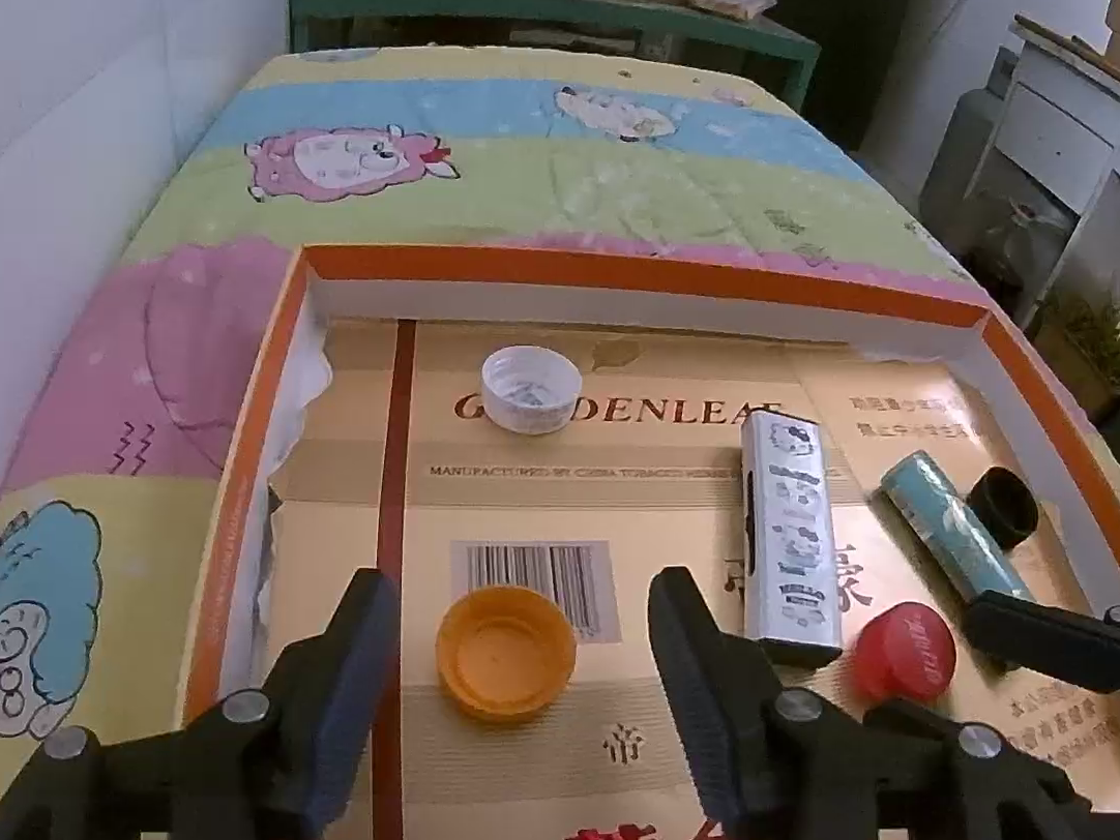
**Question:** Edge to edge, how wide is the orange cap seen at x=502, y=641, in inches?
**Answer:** 1.2 inches.

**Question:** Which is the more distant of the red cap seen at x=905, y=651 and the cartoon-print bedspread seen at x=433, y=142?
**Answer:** The cartoon-print bedspread.

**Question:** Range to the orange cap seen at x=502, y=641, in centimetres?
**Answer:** 13.5 centimetres.

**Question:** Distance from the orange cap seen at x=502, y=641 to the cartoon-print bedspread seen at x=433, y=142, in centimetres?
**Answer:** 30.6 centimetres.

